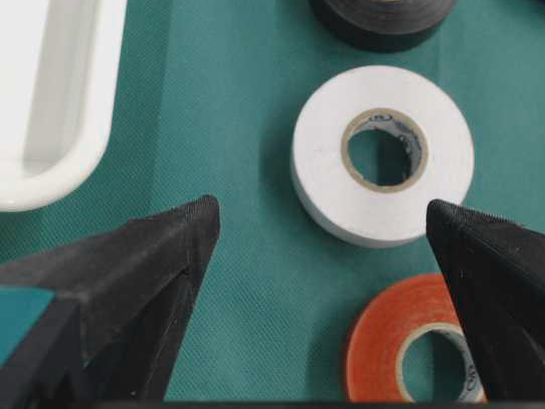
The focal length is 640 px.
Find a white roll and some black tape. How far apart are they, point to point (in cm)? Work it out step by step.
White roll: at (392, 99), depth ≈ 27.1 cm
Black tape: at (372, 23), depth ≈ 28.0 cm
Offset in the image plane ≈ 3.5 cm
Depth offset = 28.0 − 27.1 = 0.9 cm
Total distance = √(offset in the image plane² + depth offset²) = √(3.5² + 0.9²) = 3.6 cm
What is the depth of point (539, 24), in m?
0.312
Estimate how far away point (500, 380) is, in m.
0.128
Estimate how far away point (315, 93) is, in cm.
26.8
